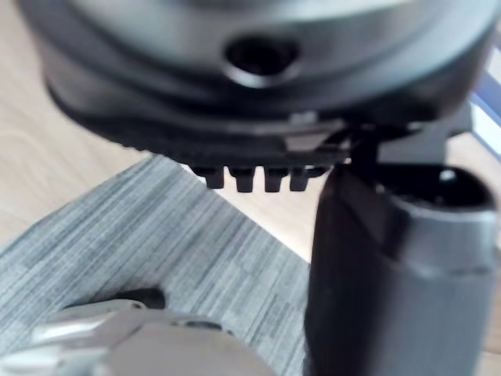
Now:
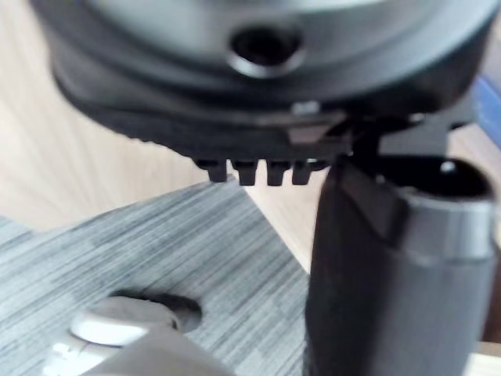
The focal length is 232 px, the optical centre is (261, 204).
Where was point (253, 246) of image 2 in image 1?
[202, 219]
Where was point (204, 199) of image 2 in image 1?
[135, 186]
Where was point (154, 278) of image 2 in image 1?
[104, 280]
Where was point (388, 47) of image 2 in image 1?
moved
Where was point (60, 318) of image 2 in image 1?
[16, 346]
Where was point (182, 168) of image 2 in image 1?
[84, 161]
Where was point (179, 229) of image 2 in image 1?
[116, 225]
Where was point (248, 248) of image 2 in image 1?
[197, 222]
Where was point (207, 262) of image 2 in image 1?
[156, 248]
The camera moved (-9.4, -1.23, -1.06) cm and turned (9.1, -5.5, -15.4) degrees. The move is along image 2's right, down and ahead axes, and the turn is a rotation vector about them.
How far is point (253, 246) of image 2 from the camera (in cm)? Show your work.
In image 1: (202, 219)
Lens distortion: small
With the camera's turn undone = (202, 219) rotated by (-9.1, 5.5, 15.4) degrees = (217, 242)
Disparity in x = 217 - 253 = -36 px
Pixels from centre = 217 - 261 = -44 px
Depth = (focal length * move right - pixels from centre * move ahead) / disparity = (232 * (-9.4) - (-44) * (-1.06)) / (-36) = (-2180.8 - 46.64) / (-36) = -2227.44 / (-36) = 61.9 cm
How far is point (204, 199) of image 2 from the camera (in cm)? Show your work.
In image 1: (135, 186)
Lens distortion: small
With the camera's turn undone = (135, 186) rotated by (-9.1, 5.5, 15.4) degrees = (167, 194)
Disparity in x = 167 - 204 = -37 px
Pixels from centre = 167 - 261 = -94 px
Depth = (focal length * move right - pixels from centre * move ahead) / disparity = (232 * (-9.4) - (-94) * (-1.06)) / (-37) = (-2180.8 - 99.64) / (-37) = -2280.44 / (-37) = 61.6 cm
